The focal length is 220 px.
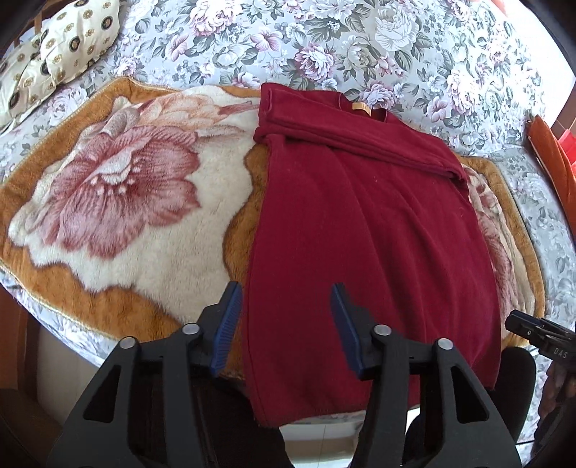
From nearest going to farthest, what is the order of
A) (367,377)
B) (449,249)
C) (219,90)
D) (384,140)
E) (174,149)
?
(367,377)
(449,249)
(174,149)
(384,140)
(219,90)

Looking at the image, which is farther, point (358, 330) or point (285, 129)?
point (285, 129)

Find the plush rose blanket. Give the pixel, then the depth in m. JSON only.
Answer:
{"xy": [119, 202], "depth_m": 0.197}

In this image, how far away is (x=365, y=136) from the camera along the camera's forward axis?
291 millimetres

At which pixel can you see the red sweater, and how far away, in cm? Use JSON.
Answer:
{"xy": [364, 234], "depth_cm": 20.5}

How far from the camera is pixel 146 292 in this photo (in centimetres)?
16.1

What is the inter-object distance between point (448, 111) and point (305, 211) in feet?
1.573

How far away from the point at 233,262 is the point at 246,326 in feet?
0.190

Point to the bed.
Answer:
[396, 40]

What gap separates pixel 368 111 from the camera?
38.8cm

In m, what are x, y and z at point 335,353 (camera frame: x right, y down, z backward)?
(0.040, 0.094, -0.158)

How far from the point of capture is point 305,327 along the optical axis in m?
0.165

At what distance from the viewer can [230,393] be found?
14.4 centimetres

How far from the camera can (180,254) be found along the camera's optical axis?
0.604ft

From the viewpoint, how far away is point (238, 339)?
0.535ft

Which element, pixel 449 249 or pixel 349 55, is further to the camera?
pixel 349 55

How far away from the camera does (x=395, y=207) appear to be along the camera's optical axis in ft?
0.780

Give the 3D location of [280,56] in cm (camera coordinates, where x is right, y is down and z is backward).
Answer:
(-0.9, -35.8, -33.6)

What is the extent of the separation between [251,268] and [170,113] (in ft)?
1.049

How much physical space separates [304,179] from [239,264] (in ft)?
0.366
